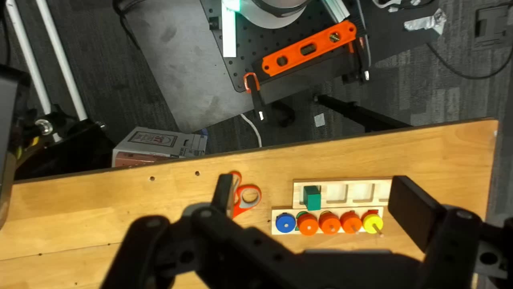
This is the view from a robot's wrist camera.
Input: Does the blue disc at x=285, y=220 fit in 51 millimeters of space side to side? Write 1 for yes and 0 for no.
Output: 1
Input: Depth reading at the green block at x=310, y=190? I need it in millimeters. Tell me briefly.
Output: The green block at x=310, y=190 appears at a camera distance of 533 millimeters.
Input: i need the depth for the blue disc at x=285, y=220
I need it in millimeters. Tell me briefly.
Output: In this image, the depth of the blue disc at x=285, y=220 is roughly 544 millimeters.
